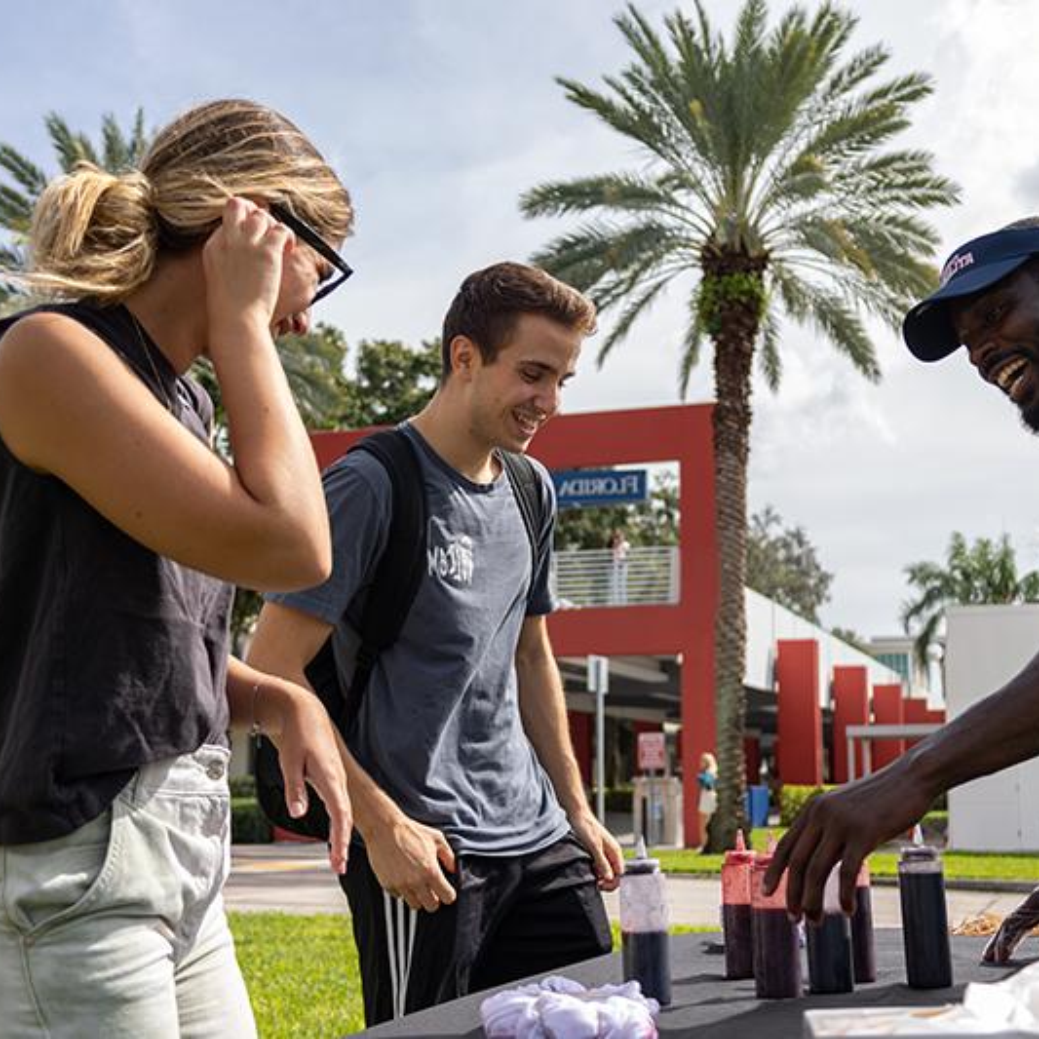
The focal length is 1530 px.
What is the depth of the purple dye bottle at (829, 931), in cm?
245.9
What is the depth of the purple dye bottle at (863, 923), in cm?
257.8
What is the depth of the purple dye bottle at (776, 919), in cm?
244.9
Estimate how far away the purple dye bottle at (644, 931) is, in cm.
249.2
